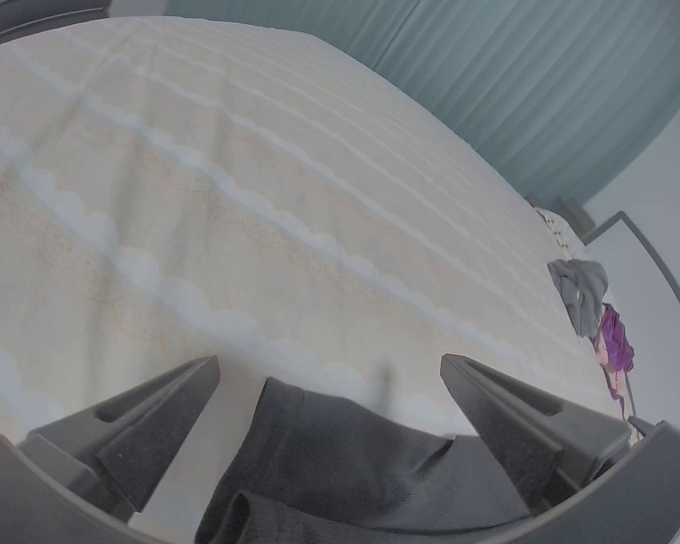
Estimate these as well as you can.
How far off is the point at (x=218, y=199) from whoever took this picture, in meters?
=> 0.132 m.
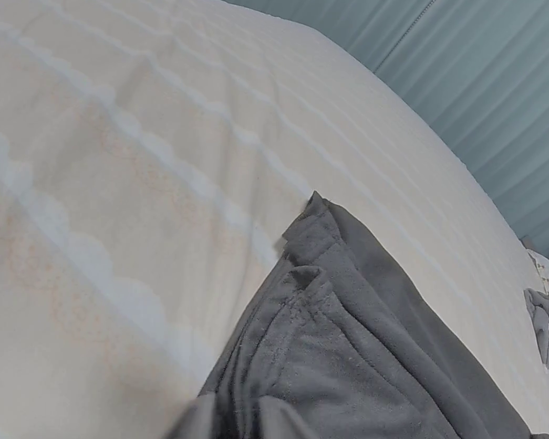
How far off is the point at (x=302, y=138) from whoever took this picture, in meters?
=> 0.268 m.
